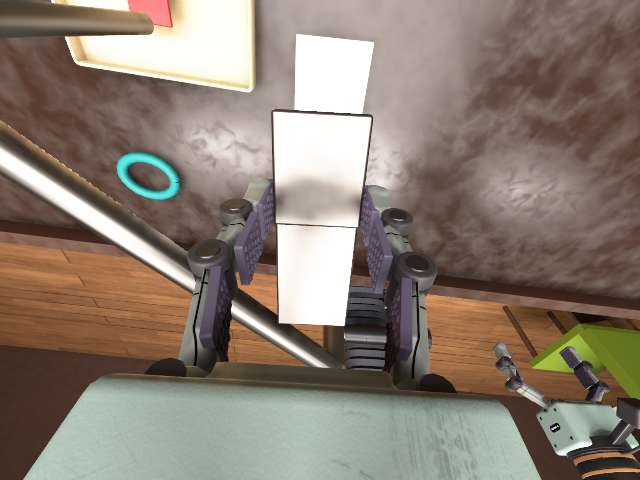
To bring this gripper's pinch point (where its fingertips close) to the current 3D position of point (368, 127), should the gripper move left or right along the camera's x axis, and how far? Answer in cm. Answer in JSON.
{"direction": "right", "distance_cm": 2.5}

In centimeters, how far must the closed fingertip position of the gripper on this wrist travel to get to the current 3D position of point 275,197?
2.5

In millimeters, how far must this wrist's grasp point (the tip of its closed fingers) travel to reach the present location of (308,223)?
12

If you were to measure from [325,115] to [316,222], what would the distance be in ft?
0.181

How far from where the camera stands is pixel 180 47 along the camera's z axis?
38.6 centimetres

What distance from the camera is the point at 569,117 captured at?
16.90 inches

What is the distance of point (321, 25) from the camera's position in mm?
368

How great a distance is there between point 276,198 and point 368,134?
0.058 meters

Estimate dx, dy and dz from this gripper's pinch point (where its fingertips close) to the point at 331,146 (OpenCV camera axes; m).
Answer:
(0.007, -0.034, -0.008)

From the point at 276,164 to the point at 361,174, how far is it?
0.147ft

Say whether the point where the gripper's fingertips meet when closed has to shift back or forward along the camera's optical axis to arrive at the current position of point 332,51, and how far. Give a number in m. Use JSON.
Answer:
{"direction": "forward", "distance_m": 0.235}

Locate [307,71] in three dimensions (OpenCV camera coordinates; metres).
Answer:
(-0.019, -0.252, 0.391)

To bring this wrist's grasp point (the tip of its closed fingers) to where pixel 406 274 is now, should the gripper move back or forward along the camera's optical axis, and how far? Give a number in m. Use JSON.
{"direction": "back", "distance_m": 0.047}

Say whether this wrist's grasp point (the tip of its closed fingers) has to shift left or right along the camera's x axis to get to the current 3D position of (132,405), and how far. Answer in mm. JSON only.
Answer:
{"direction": "left", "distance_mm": 30}

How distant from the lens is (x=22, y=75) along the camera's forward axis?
1.379 ft

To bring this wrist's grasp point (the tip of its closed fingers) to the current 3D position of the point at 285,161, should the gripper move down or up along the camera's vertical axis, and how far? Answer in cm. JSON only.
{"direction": "up", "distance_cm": 2.7}

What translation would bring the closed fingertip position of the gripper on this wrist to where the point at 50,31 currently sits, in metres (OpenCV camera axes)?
(-0.173, -0.122, 0.030)

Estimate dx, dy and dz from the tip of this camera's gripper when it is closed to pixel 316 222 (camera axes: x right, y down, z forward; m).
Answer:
(0.000, 0.003, 0.010)

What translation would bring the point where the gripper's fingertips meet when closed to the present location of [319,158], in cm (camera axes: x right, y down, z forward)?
(0.1, -2.9, -0.5)

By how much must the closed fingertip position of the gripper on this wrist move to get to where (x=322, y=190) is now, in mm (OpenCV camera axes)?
(3, -14, 2)
